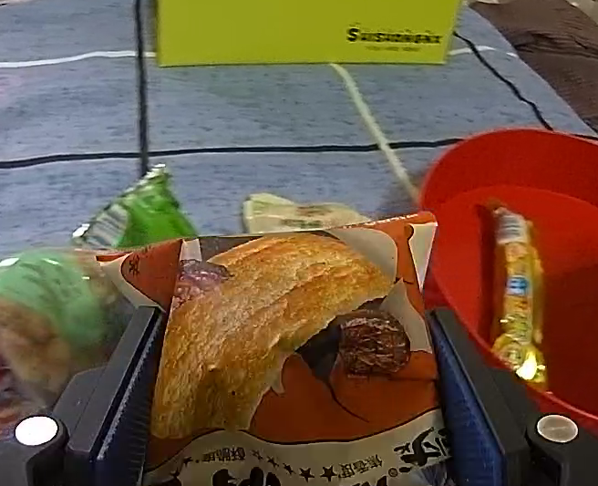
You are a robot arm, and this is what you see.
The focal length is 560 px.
* **the spot at pixel (x=199, y=377) camera distance (mm):** 96
* **the spot at pixel (x=573, y=33) camera distance (mm):** 667
* **the spot at pixel (x=556, y=120) camera distance (mm):** 455
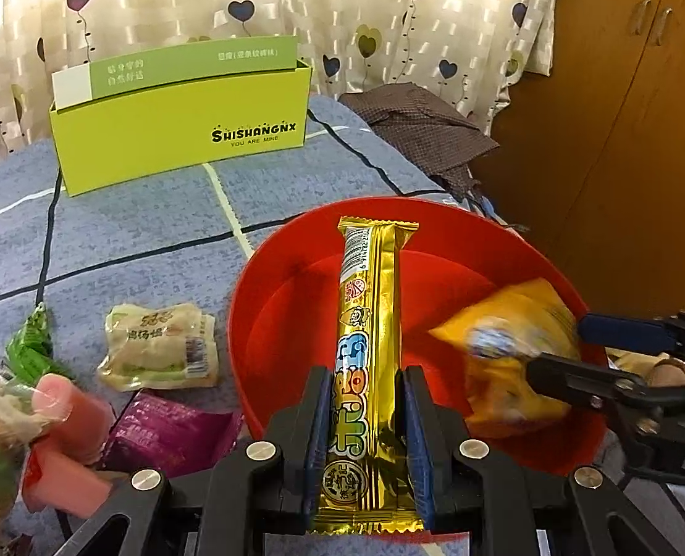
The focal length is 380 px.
* **the spot at pixel (x=291, y=137) camera distance (mm):** 403
* **the spot at pixel (x=139, y=6) camera distance (mm):** 416
* **the spot at pixel (x=601, y=149) camera distance (mm):** 711
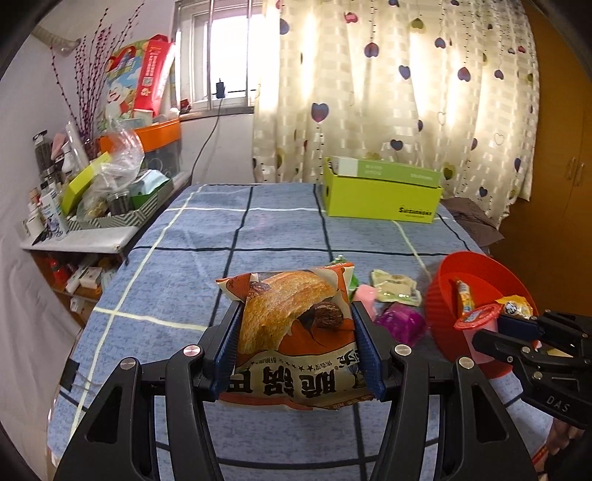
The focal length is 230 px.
* **the spot at pixel (x=175, y=109) camera distance (mm):** 602
* **the spot at pixel (x=340, y=419) camera distance (mm):** 175
* **the spot at pixel (x=399, y=338) camera distance (mm):** 233
